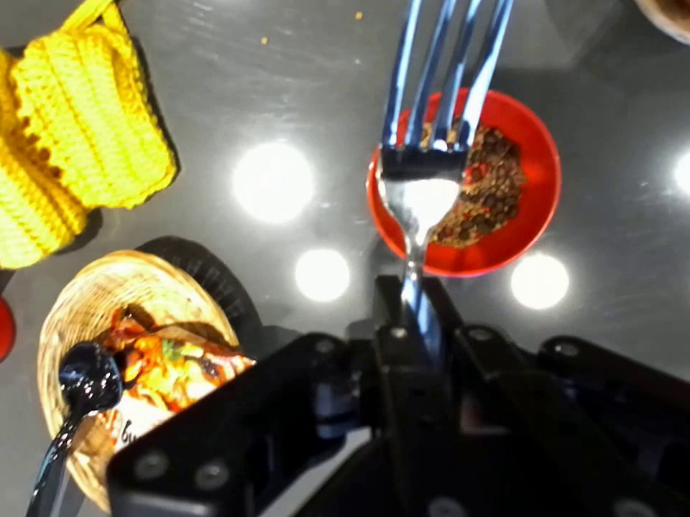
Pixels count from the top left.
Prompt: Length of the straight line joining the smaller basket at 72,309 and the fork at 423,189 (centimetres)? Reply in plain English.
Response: A string stretched from the smaller basket at 72,309 to the fork at 423,189 would measure 36.5 cm.

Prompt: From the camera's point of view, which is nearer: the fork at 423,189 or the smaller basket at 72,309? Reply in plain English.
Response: Of the smaller basket at 72,309 and the fork at 423,189, the one nearer the lens is the fork.

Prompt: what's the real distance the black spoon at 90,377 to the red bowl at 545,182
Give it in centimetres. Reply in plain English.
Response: Going straight from the black spoon at 90,377 to the red bowl at 545,182 covers 39.2 cm.

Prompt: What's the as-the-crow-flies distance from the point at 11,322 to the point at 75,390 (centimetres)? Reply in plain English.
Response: Measured point to point, the point at 11,322 and the point at 75,390 are 11.3 cm apart.

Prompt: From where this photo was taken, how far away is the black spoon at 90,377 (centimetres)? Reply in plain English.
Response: The distance from the camera to the black spoon at 90,377 is 42.4 cm.

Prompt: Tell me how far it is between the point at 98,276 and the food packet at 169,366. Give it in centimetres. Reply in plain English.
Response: The estimated distance from the food packet at 169,366 to the point at 98,276 is 9.0 cm.

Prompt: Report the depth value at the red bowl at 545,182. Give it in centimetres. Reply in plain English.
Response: The camera is separated from the red bowl at 545,182 by 40.2 cm.

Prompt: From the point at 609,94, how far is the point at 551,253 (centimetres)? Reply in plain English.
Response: Between the point at 609,94 and the point at 551,253, the distance is 13.3 cm.

